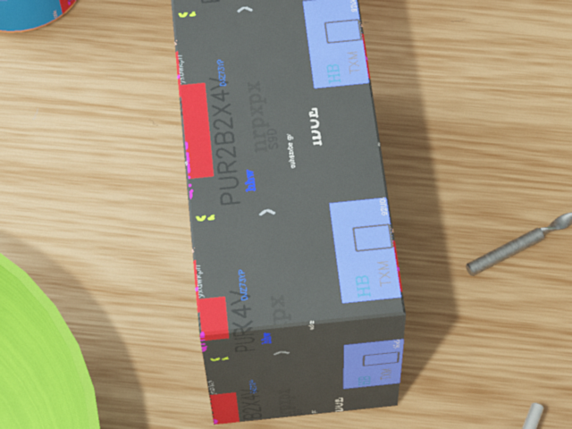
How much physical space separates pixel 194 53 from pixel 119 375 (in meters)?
0.114

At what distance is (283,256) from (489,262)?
4.07 inches

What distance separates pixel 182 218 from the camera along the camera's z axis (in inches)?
23.93

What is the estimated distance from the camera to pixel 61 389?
53.4 cm

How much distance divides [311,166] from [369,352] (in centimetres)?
6.1

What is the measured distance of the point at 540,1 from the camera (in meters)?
0.650

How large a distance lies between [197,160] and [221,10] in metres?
0.058

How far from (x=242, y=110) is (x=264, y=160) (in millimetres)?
20

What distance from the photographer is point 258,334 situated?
509 mm

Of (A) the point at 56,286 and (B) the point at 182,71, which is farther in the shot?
(A) the point at 56,286

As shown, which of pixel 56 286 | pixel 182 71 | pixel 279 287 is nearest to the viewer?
pixel 279 287

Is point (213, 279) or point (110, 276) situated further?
point (110, 276)

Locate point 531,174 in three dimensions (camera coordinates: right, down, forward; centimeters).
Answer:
(8.9, -1.4, 61.3)

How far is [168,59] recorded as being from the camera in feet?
2.102

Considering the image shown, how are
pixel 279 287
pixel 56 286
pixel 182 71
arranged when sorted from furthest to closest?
1. pixel 56 286
2. pixel 182 71
3. pixel 279 287

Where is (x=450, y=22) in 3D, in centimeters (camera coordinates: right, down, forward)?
(6.3, -7.3, 64.6)

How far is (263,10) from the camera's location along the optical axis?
1.842 ft

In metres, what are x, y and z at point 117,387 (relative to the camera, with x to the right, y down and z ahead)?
(-0.057, 0.059, 0.577)

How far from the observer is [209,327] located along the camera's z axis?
0.506 meters

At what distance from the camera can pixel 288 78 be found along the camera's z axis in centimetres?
54.8

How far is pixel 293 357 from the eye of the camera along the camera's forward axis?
52.6 cm

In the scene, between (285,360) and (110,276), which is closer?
(285,360)

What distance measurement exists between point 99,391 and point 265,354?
0.263 ft
